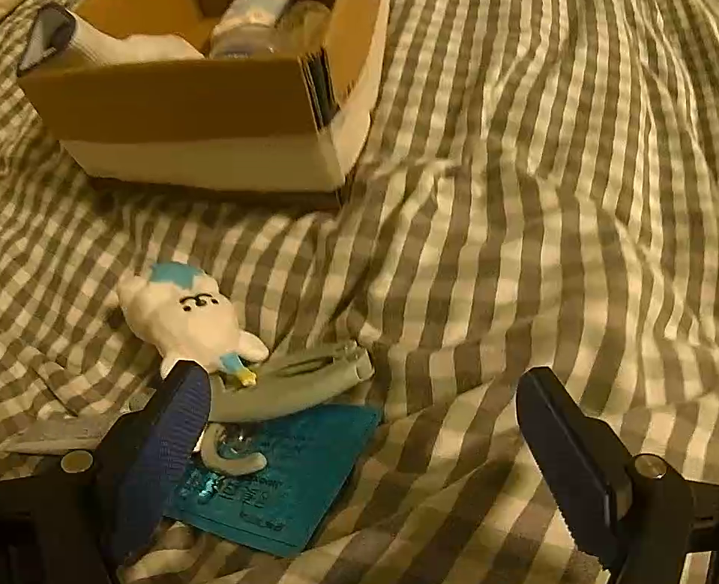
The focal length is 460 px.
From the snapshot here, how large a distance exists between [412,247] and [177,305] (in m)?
0.111

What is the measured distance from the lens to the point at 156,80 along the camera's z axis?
173mm

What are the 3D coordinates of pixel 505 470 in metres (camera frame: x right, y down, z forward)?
(0.039, 0.049, 0.115)

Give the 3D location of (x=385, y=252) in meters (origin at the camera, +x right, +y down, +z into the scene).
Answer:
(0.012, -0.018, 0.207)

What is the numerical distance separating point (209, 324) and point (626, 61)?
0.337 m

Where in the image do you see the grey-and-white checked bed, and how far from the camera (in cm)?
(591, 162), 25.0 cm

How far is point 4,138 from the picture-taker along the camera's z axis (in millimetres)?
311

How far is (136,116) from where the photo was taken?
0.196 m

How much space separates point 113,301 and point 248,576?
0.194 metres

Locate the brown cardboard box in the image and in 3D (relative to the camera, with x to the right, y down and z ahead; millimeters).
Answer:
[216, 109], at (-64, -79, 186)

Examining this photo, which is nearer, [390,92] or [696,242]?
[696,242]

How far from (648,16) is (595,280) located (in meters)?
0.390

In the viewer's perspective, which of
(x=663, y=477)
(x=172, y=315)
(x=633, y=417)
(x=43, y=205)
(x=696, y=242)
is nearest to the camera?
(x=663, y=477)

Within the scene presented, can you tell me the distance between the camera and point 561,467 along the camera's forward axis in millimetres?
84

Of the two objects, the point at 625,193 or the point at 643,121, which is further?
the point at 643,121

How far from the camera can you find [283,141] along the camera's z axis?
0.201 meters

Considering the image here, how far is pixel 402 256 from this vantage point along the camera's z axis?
205 millimetres

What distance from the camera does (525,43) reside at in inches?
11.55

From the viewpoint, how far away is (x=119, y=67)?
6.67 inches
